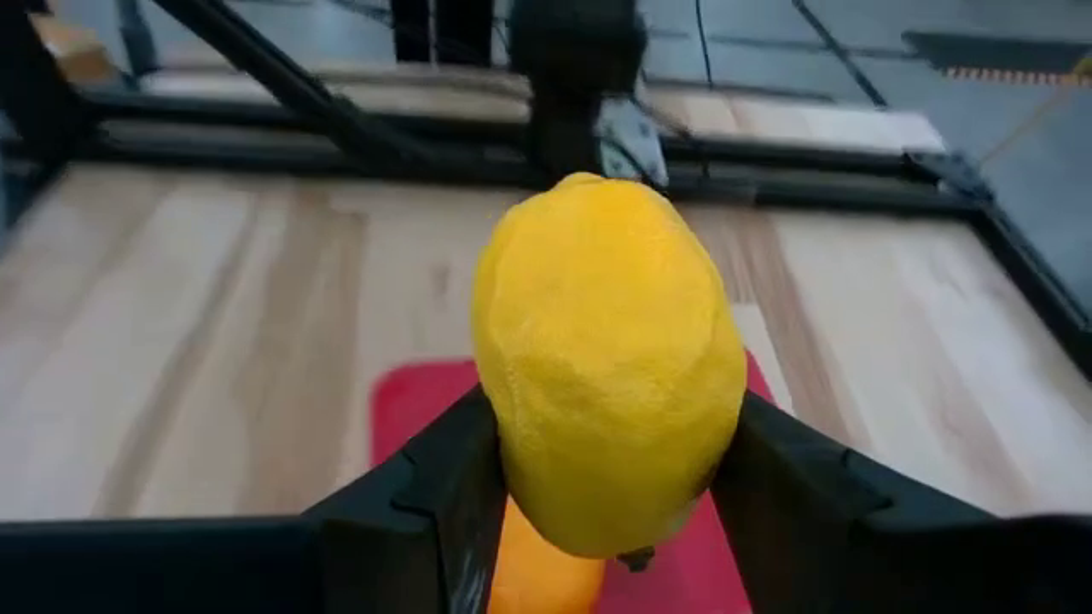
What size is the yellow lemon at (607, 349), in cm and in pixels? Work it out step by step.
True size ≈ 6.0 cm
Edge pixels: (564, 181), (657, 541)
Apparent size = √((657 − 564)² + (541 − 181)²) = 372 px
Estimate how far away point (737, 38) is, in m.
2.685
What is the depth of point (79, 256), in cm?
34.9
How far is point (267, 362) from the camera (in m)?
0.317
